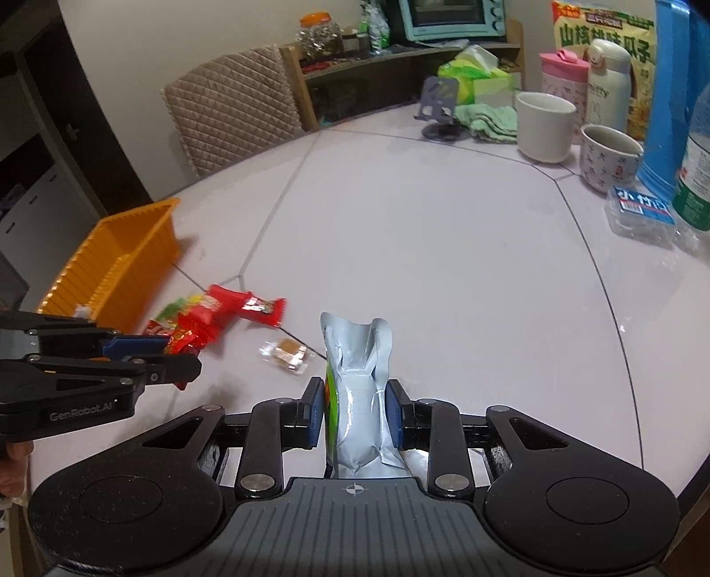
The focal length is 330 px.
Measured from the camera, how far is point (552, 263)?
26.9 centimetres

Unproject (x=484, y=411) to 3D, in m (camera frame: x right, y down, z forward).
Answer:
(0.089, 0.071, 0.206)

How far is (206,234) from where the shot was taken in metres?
0.424

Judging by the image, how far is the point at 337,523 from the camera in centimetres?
4.7

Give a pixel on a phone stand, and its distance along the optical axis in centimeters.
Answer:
(439, 111), 42.5 centimeters

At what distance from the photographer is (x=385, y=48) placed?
0.932m

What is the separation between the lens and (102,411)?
11.3 centimetres

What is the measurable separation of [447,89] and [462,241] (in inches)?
10.99

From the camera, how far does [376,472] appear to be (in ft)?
0.357

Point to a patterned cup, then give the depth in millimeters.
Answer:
[610, 158], 264 millimeters

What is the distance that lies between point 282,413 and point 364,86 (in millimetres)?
1491

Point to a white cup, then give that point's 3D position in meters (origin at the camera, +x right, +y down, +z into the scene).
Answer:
[546, 127], at (0.246, -0.228, 0.325)

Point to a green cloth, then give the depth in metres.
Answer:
[491, 122], 0.411 metres

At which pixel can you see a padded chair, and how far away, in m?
(235, 111), 0.953 m

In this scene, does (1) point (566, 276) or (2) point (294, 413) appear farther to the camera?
(1) point (566, 276)

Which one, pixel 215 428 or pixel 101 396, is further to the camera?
pixel 101 396

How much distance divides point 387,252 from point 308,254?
0.084 meters

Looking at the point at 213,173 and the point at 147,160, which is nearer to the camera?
the point at 213,173

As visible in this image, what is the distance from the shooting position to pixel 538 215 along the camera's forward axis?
0.313 metres

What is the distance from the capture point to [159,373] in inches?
6.54

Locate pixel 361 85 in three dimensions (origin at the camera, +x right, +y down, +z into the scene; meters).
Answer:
(0.035, -0.955, 1.205)

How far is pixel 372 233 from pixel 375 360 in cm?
22.2
